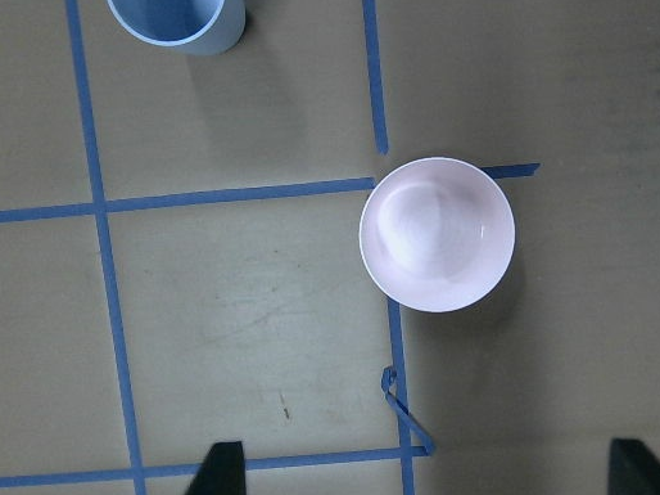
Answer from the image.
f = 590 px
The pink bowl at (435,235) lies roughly 0.343m from the fingertips.
